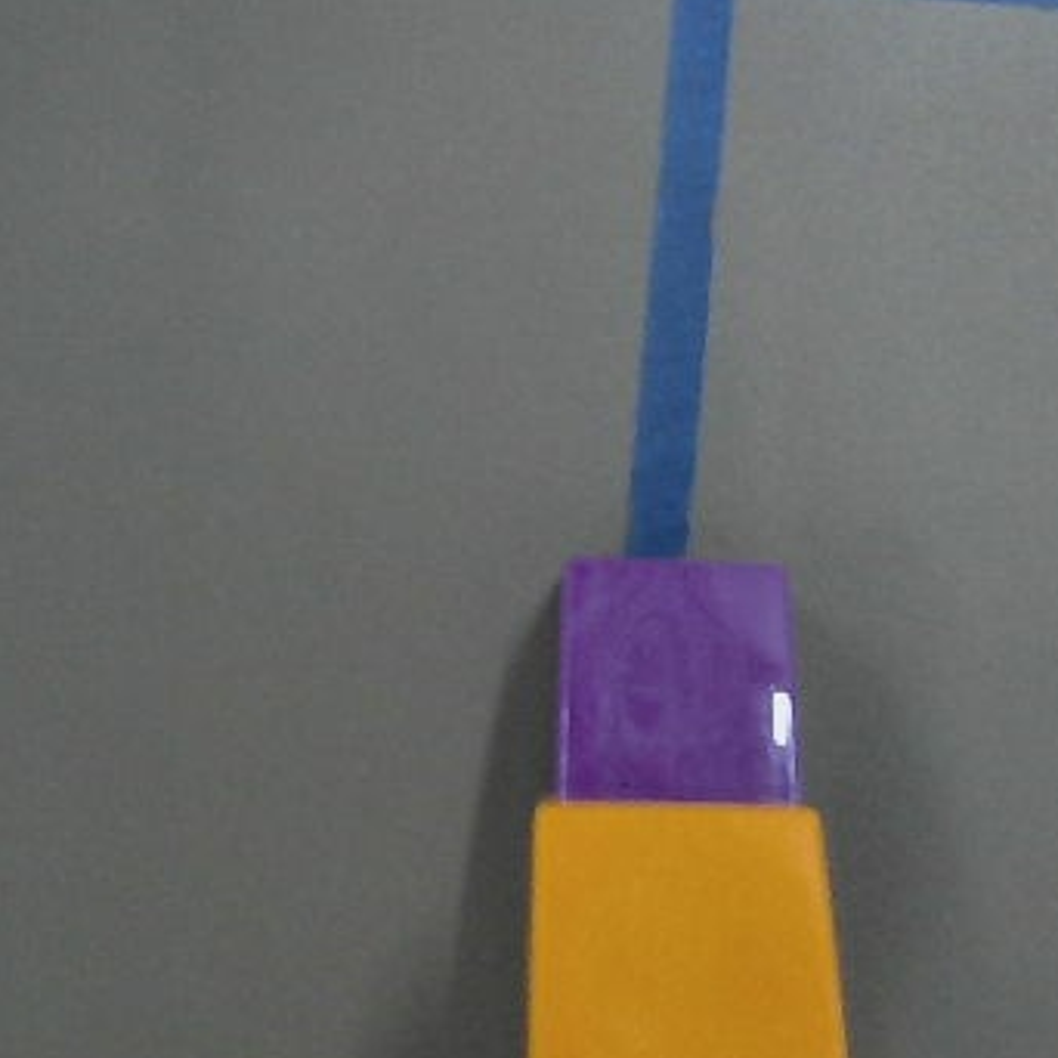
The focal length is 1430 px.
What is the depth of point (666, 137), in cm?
23.0
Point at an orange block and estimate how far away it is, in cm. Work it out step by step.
Location: (688, 1056)
Edges: (530, 989), (839, 989)
Size in pixels = 839 - 530 = 309 px
Real size: about 3.3 cm
Depth = focal length * real size / size in pixels = 1430 * 3.3 / 309 = 15.3 cm
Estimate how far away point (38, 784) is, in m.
0.21
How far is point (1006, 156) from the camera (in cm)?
23.0
